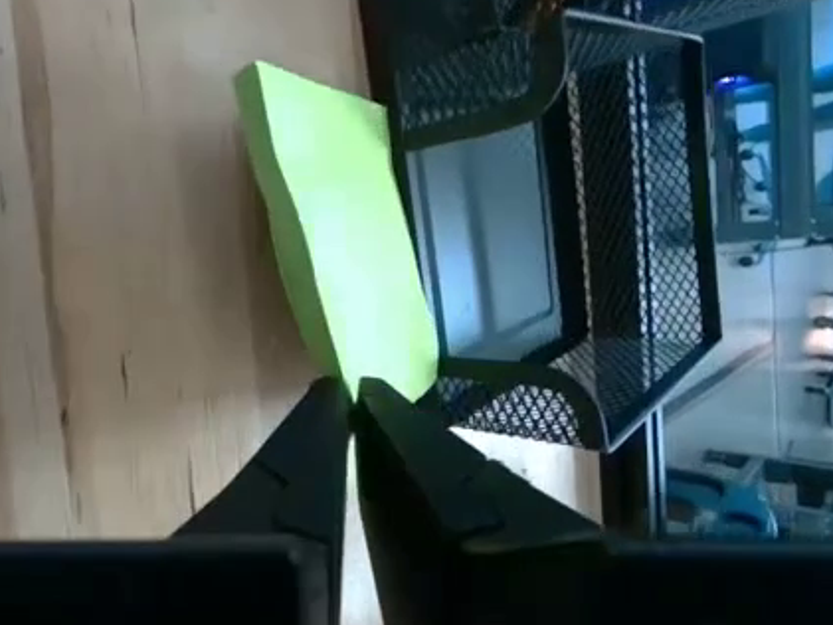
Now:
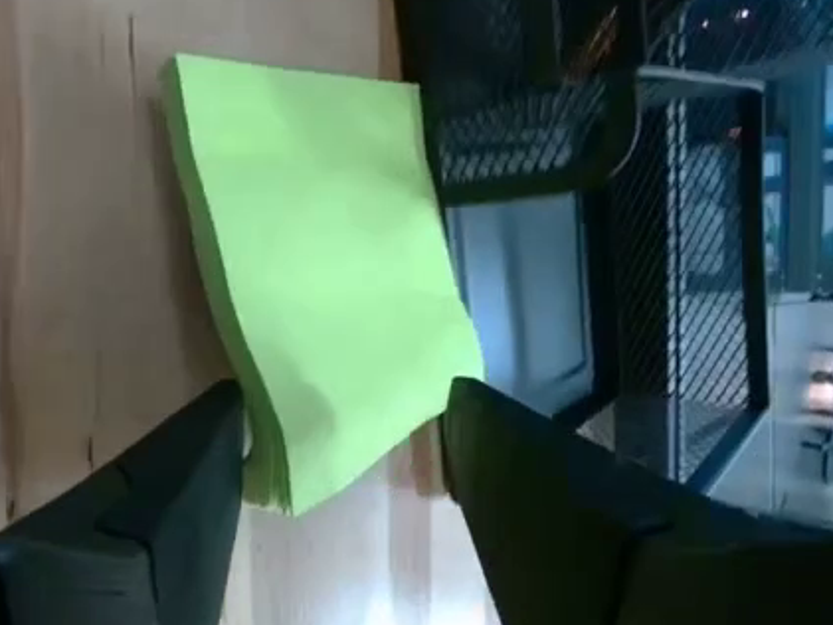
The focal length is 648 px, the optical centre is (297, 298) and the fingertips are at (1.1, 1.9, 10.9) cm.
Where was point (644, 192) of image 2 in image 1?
[610, 146]
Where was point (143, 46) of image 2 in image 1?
[143, 22]
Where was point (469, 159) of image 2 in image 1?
[426, 109]
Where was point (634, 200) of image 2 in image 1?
[601, 154]
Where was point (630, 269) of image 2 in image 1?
[595, 215]
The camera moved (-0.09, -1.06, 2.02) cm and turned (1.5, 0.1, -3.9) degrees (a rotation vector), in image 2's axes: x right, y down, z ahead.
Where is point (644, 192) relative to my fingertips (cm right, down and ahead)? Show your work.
In image 1: (610, 146)
Lens distortion: small
With the camera's turn undone = (610, 146) rotated by (-1.5, -0.1, 3.9) degrees = (616, 185)
Shift in x = 616 − 644 = -28 px
Pixels from centre = 616 − 297 = 319 px
Depth = (focal length × move right − pixels from centre × move ahead) / shift = (648 × (-0.09) − 319 × 2.02) / (-28) = (-58.32 − 644.38) / (-28) = -702.7 / (-28) = 25.1 cm
Right of the camera = (x − centre x) × depth / focal length = (644 − 297) × 25.1 / 648 = 13.4 cm
Down from the camera = (y − centre y) × depth / focal length = (192 − 298) × 25.1 / 648 = -4.1 cm
Offset = (right, down, depth) − fingertips = (13.4, -4.1, 25.1) − (1.1, 1.9, 10.9) = (12.3, -6.0, 14.2) cm
Would the fingertips close on that exact spot? no
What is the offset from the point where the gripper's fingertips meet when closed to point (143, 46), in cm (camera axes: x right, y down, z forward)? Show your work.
In image 1: (143, 22)
Lens distortion: small
With the camera's turn undone = (143, 22) rotated by (-1.5, -0.1, 3.9) degrees = (162, 32)
Shift in x = 162 − 143 = 19 px
Pixels from centre = 162 − 297 = -135 px
Depth = (focal length × move right − pixels from centre × move ahead) / shift = (648 × (-0.09) − (-135) × 2.02) / 19 = (-58.32 − (-272.7)) / 19 = 214.38 / 19 = 11.3 cm
Right of the camera = (x − centre x) × depth / focal length = (143 − 297) × 11.3 / 648 = -2.7 cm
Down from the camera = (y − centre y) × depth / focal length = (46 − 298) × 11.3 / 648 = -4.4 cm
Offset = (right, down, depth) − fingertips = (-2.7, -4.4, 11.3) − (1.1, 1.9, 10.9) = (-3.8, -6.3, 0.4) cm
Would the fingertips close on that exact spot? no
